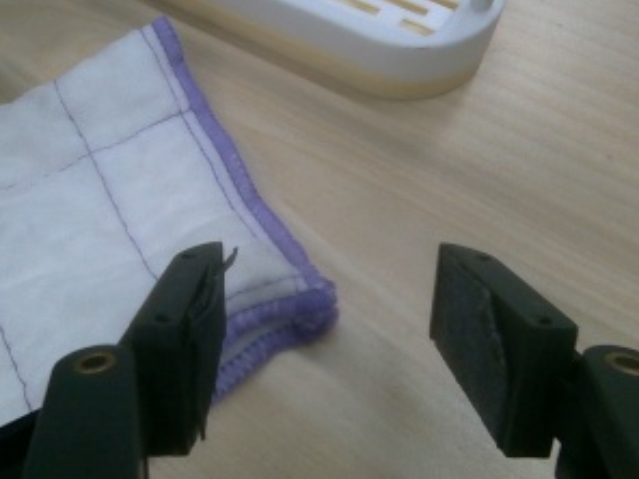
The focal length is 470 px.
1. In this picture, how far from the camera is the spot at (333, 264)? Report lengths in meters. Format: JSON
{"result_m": 0.150}
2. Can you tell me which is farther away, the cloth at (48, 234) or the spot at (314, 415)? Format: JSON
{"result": "cloth at (48, 234)"}
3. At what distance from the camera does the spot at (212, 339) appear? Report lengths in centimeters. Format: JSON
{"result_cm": 7.9}
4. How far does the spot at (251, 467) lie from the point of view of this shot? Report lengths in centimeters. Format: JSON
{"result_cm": 12.4}
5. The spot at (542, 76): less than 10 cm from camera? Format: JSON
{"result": false}
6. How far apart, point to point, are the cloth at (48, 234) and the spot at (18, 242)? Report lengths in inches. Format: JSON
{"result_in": 0.4}
